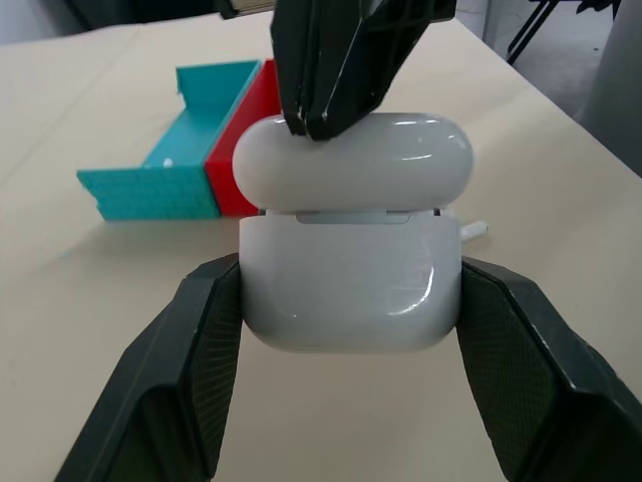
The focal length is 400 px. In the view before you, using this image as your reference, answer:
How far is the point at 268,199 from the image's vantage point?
87 millimetres

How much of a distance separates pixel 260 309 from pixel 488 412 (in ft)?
0.165

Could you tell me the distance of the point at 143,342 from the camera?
65 millimetres

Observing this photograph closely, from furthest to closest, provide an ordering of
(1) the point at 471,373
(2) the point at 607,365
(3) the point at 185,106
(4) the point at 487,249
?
(3) the point at 185,106
(4) the point at 487,249
(1) the point at 471,373
(2) the point at 607,365

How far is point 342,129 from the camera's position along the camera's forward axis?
0.081 m

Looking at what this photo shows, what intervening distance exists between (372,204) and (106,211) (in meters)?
0.272

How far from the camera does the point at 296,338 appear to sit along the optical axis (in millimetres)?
86

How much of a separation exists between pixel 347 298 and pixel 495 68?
43.2 cm

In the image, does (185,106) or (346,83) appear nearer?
(346,83)

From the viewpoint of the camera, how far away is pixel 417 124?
0.084 m

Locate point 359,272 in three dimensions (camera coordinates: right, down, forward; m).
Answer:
(0.008, 0.006, 0.084)

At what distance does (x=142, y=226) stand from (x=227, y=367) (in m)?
0.237

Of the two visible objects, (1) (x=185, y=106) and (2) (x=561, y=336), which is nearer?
(2) (x=561, y=336)

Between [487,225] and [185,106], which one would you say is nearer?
[487,225]

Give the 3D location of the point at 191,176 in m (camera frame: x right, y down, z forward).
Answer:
(-0.083, -0.043, 0.253)

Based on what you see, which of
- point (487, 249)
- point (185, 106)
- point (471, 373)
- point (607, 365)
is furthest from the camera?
point (185, 106)

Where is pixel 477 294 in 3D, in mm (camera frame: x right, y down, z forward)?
(33, 11, 84)

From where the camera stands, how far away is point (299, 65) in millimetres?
83

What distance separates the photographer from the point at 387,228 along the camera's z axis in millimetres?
85

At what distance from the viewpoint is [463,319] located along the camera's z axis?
89 mm

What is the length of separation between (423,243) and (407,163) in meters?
0.018

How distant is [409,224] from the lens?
3.36 inches
